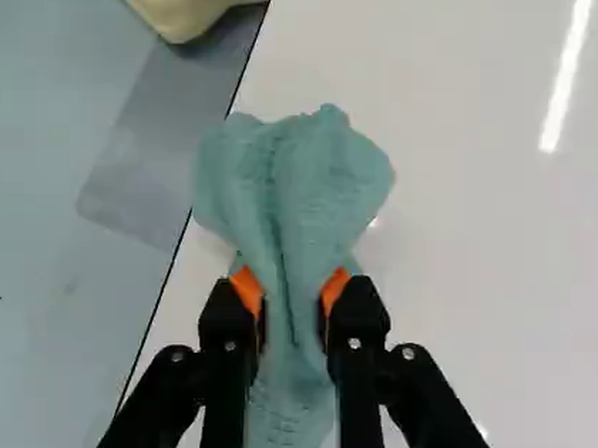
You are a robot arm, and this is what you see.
Which would the camera see as farther away: the point at (140, 242) or the white table at (490, 278)? Answer in a sentence. -> Between the point at (140, 242) and the white table at (490, 278), the more distant from the lens is the point at (140, 242).
From this vantage point, how far off is the point at (587, 434)? Answer in a sentence. -> The distance from the camera to the point at (587, 434) is 276 mm.
What's the depth of the point at (490, 411) in this frame? Answer in a sentence. -> The camera depth at the point at (490, 411) is 277 mm.
Compute the depth of the point at (108, 188) in camera coordinates. Answer in a sentence. -> From where the picture was taken, the point at (108, 188) is about 1060 mm away.
